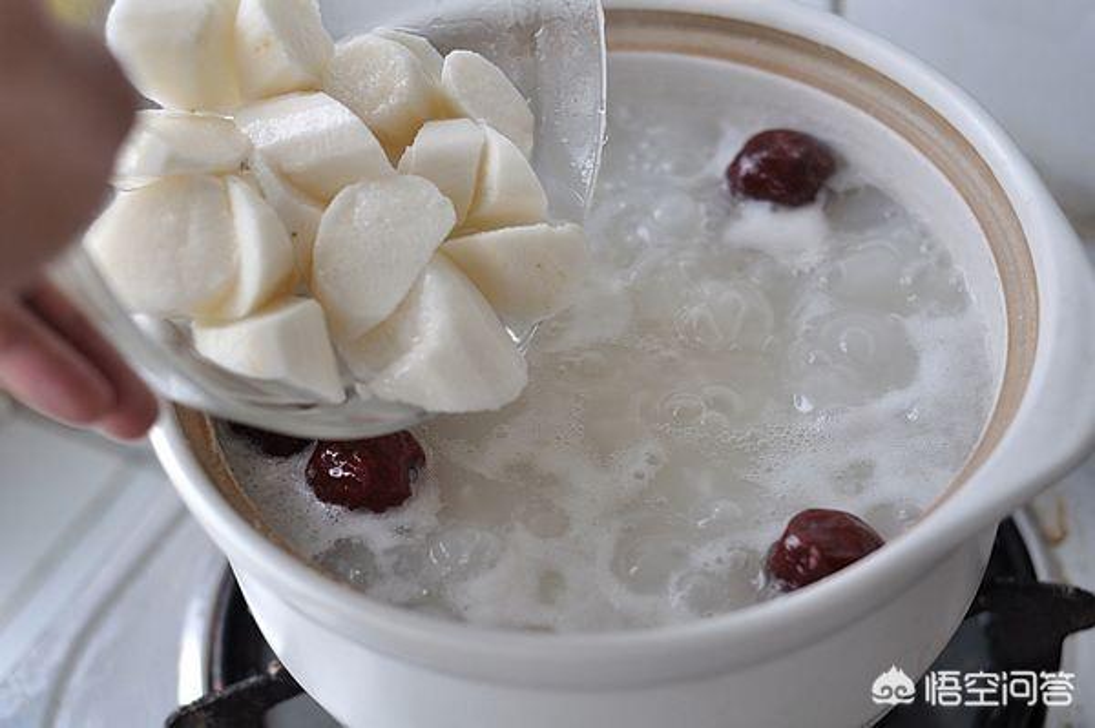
The breadth of the sliced yam piece @ column 440, row 349 is about 3 centimetres.
In this image, the depth of the sliced yam piece @ column 440, row 349 is roughly 44 centimetres.
The picture puts the red date @ column 365, row 471 at a depth of 48 centimetres.
